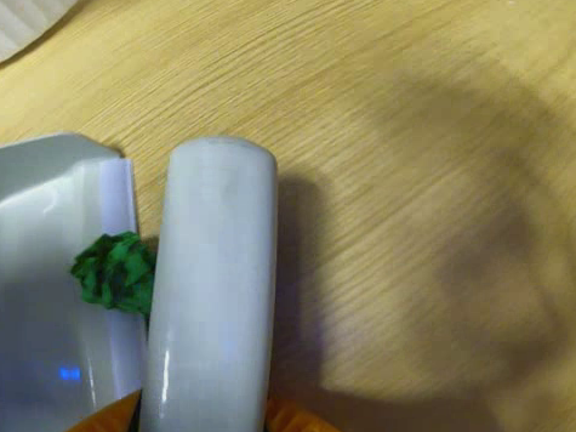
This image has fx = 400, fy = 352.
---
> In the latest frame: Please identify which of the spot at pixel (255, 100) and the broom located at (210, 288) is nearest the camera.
The broom located at (210, 288).
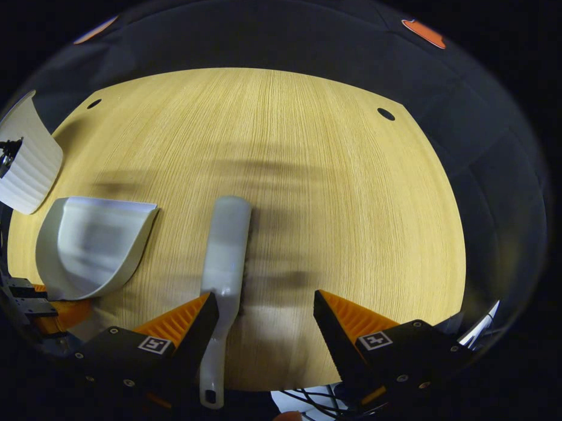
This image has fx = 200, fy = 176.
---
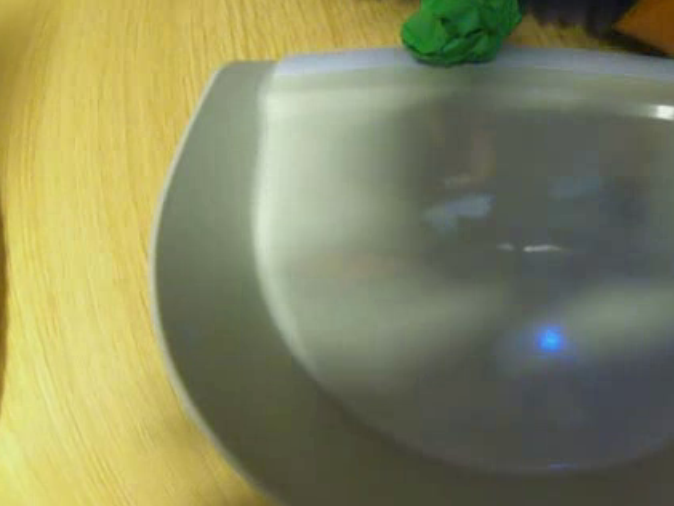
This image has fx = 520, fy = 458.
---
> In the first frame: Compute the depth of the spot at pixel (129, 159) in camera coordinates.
0.175 metres.
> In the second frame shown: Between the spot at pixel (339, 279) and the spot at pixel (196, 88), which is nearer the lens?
The spot at pixel (339, 279).
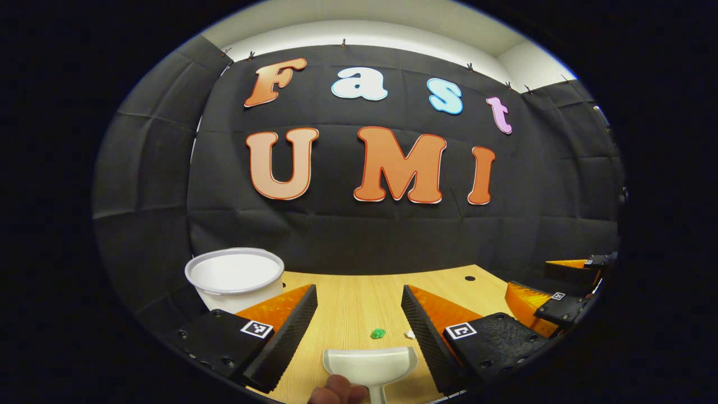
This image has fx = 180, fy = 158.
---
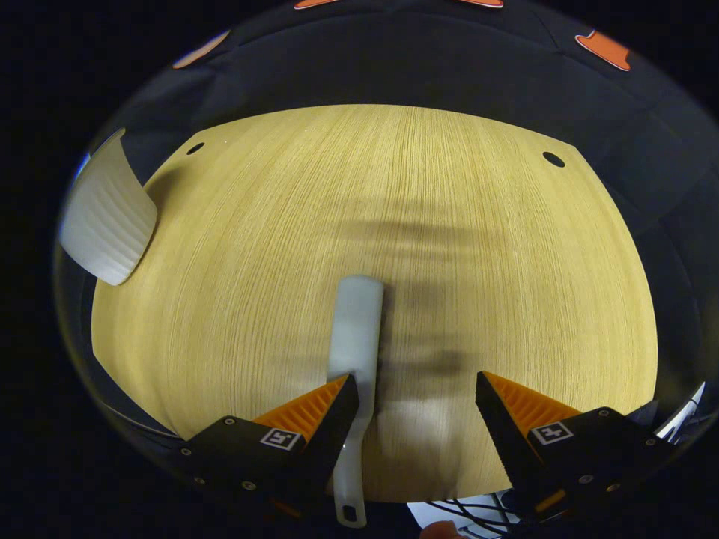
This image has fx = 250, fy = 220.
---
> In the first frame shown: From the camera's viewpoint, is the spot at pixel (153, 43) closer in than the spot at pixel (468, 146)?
No.
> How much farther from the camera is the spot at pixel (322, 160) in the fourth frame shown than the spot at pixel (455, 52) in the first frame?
0.386 metres.
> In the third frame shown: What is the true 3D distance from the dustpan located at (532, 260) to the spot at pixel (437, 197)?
0.040 metres.
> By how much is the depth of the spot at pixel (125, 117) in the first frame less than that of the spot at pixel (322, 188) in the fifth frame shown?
0.095 metres.
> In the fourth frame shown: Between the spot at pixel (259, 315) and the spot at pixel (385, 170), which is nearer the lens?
The spot at pixel (259, 315).
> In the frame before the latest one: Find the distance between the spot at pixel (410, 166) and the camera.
0.589 metres.
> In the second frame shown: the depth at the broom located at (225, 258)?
0.156 metres.
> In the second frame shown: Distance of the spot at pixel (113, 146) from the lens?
0.212 metres.
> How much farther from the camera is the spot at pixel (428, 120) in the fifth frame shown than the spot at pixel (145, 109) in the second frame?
0.103 metres.
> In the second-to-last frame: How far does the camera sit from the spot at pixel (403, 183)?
0.596 metres.
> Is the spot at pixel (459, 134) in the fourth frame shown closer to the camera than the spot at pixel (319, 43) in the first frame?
No.
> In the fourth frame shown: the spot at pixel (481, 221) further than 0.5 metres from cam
Yes.
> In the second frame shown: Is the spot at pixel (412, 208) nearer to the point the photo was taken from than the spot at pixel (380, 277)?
No.
